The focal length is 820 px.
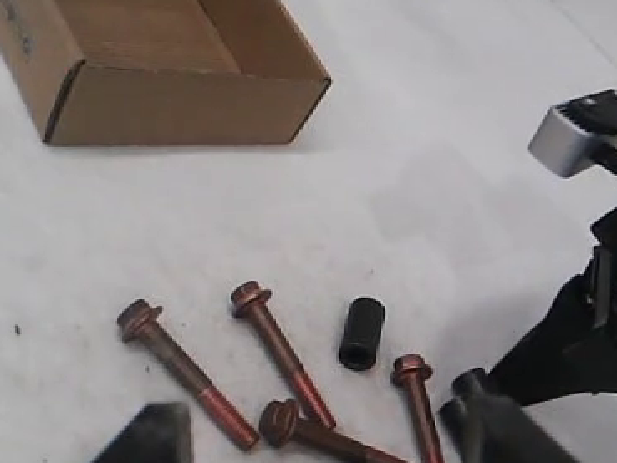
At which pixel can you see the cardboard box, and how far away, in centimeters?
(142, 32), 47.1 centimeters

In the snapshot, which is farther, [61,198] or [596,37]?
[596,37]

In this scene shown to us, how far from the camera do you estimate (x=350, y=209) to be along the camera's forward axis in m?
0.463

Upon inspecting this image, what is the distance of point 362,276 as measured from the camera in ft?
1.411

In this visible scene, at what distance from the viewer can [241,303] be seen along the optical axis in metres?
0.361

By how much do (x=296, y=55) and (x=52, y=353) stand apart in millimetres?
223

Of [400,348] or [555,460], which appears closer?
[555,460]

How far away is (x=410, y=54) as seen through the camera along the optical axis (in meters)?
0.629

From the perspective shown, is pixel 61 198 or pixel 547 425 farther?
pixel 547 425

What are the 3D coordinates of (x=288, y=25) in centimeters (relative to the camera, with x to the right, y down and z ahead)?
(-1.1, -11.5, 46.1)

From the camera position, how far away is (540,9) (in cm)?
83.8

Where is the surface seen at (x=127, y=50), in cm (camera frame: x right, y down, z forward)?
(-9.8, -9.9, 45.3)

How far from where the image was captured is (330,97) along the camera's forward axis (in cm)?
53.1

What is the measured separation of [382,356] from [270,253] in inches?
2.93

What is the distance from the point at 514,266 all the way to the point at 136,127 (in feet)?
0.814

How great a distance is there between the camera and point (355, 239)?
0.447 m

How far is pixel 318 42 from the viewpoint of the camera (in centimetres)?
57.1

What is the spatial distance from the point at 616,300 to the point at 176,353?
19.2 cm
